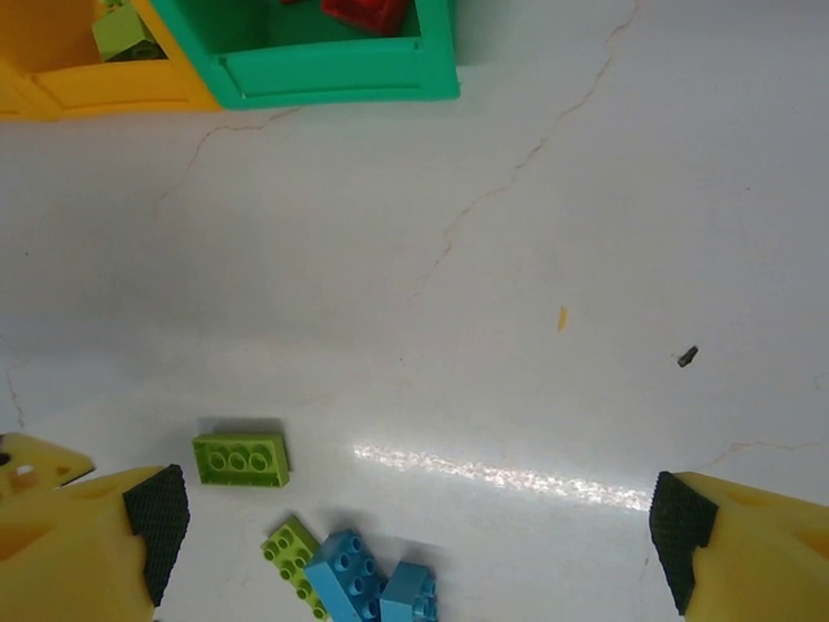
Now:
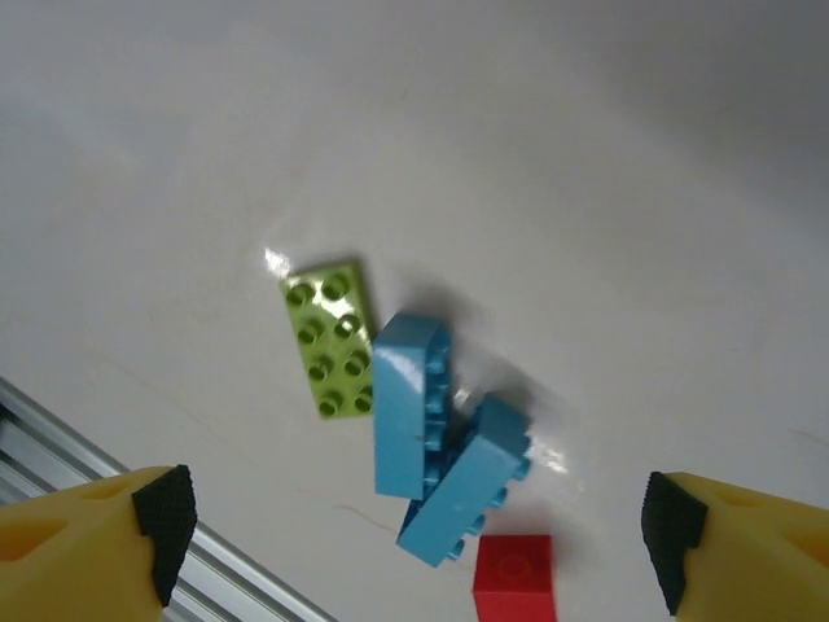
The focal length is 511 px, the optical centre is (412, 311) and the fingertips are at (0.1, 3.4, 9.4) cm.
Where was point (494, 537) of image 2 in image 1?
out of view
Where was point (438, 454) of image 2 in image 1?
[372, 619]
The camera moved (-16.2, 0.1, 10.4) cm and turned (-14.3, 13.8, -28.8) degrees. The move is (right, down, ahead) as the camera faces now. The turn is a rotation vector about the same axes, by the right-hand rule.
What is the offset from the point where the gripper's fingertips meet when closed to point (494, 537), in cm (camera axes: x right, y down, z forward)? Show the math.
Same point in image 1: out of view, so can't triangulate
Estimated depth ≈ 22.6 cm
Right of the camera = (x - centre x) * depth / focal length = (494 - 412) * 22.6 / 511 = 3.6 cm
Down from the camera = (y - centre y) * depth / focal length = (537 - 311) * 22.6 / 511 = 10.0 cm
From the fingertips = (right, down, depth) - fingertips = (3.6, 10.0, 22.6) - (0.1, 3.4, 9.4) = (3.5, 6.6, 13.2) cm
Between the fingers? no
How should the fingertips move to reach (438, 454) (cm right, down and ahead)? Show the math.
Same point in image 1: (372, 619)
Lens distortion: small
Without the rotation = (372, 619) rotated by (14.3, -13.8, 28.8) degrees = (146, 402)
Disparity in x = 146 - 438 = -292 px
Pixels from centre = 146 - 412 = -266 px
Depth = (focal length * move right - pixels from centre * move ahead) / disparity = (511 * (-16.2) - (-266) * 10.4) / (-292) = (-8278.2 - (-2766.4)) / (-292) = -5511.8 / (-292) = 18.9 cm
Right of the camera = (x - centre x) * depth / focal length = (438 - 412) * 18.9 / 511 = 1.0 cm
Down from the camera = (y - centre y) * depth / focal length = (454 - 311) * 18.9 / 511 = 5.3 cm
From the fingertips = (right, down, depth) - fingertips = (1.0, 5.3, 18.9) - (0.1, 3.4, 9.4) = (0.9, 1.9, 9.5) cm
Between the fingers? no
